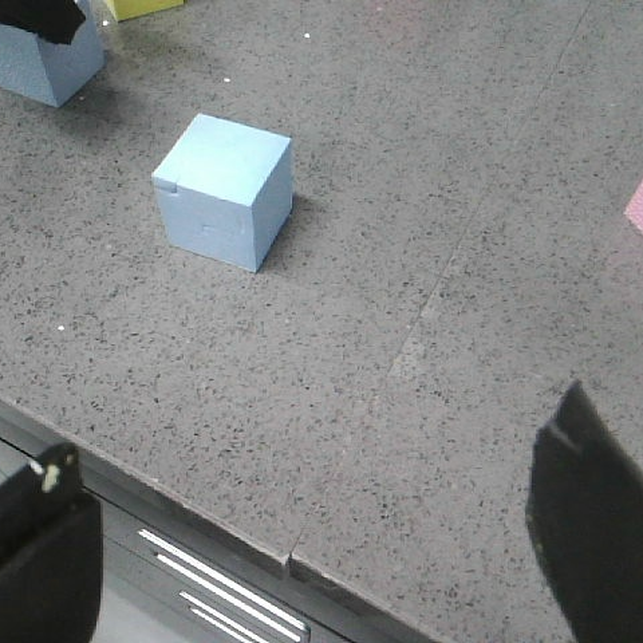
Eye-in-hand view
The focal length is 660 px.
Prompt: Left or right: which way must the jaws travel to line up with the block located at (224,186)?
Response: left

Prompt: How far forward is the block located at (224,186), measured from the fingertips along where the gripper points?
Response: approximately 10.4 inches

